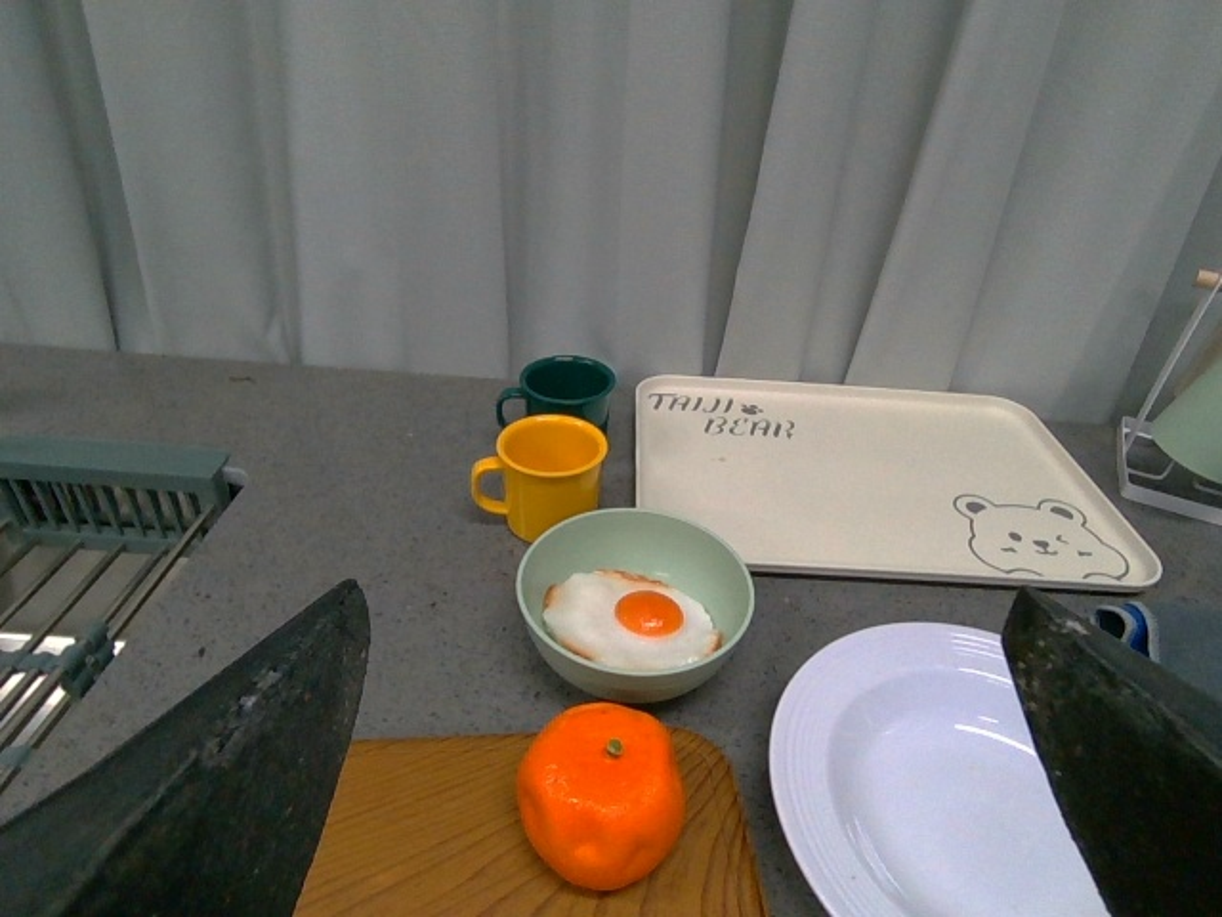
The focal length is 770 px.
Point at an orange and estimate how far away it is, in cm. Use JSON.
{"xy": [600, 784], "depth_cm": 31.3}
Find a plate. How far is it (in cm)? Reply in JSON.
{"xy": [919, 810], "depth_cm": 38.0}
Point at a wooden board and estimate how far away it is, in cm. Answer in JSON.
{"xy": [422, 835], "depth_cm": 34.8}
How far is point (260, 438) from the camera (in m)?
0.65
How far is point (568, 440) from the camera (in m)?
0.56
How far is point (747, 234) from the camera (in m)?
0.65
